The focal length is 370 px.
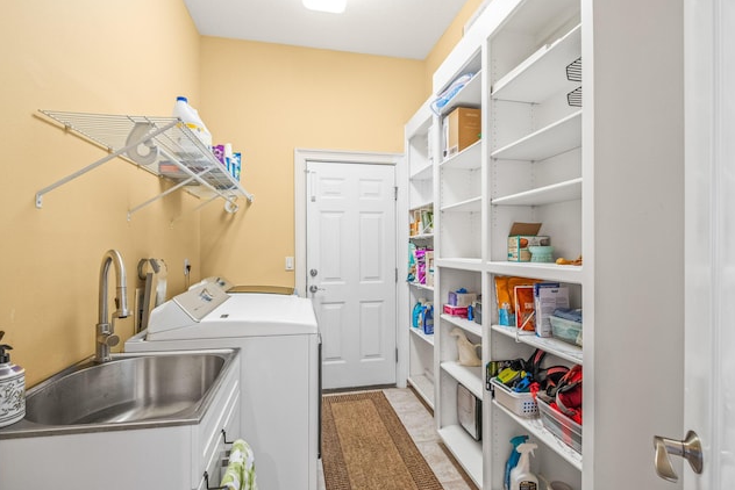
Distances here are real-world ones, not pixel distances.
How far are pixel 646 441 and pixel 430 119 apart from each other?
236 cm

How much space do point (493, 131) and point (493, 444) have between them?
153 cm

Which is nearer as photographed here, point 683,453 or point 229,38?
point 683,453

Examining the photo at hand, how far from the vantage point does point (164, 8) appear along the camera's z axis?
226 centimetres

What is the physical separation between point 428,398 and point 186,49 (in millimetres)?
3188

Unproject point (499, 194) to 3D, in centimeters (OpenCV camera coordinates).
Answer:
(66, -25, 188)

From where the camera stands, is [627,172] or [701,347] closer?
[701,347]

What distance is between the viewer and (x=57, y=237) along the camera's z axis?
49.6 inches

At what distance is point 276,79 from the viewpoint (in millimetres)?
3225

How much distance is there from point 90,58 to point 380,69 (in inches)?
97.5

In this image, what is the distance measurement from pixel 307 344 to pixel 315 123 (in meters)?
2.18

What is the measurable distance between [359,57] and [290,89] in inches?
27.8

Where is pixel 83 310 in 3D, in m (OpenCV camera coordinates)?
(-1.08, 0.25, 1.43)

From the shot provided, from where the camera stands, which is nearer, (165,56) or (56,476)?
(56,476)

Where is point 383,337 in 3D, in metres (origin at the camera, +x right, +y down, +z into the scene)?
(0.14, 0.84, 3.41)

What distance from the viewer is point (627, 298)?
1.13m

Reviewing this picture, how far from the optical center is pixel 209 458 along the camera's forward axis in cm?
112

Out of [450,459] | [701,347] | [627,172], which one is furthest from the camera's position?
[450,459]

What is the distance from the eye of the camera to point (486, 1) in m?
1.94

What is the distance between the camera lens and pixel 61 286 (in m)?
1.28

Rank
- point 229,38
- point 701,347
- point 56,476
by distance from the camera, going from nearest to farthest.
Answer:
1. point 701,347
2. point 56,476
3. point 229,38

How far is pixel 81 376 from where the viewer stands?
1304 mm

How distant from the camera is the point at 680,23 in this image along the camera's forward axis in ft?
3.24
